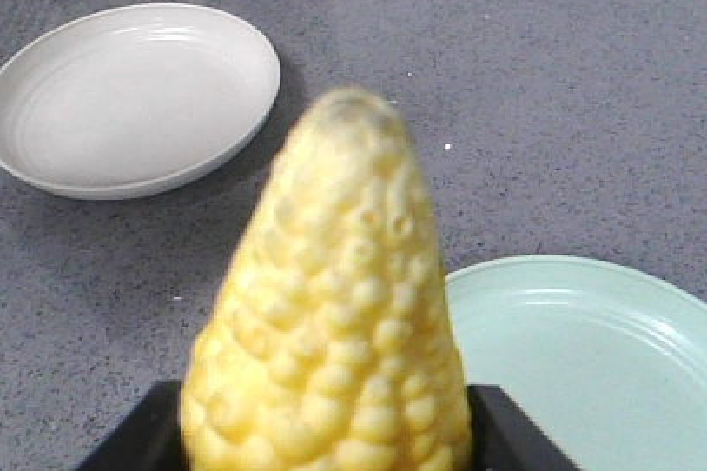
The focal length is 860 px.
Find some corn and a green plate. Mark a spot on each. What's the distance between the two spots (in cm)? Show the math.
Corn: at (325, 419), depth ≈ 9.1 cm
Green plate: at (673, 411), depth ≈ 39.2 cm
Offset across the image ≈ 16.7 cm
Depth offset = 39.2 - 9.1 = 30.1 cm
Total distance = √(offset across the image² + depth offset²) = √(16.7² + 30.1²) = 34.4 cm
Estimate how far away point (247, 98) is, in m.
0.580
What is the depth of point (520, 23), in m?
0.625
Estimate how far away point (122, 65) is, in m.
0.625
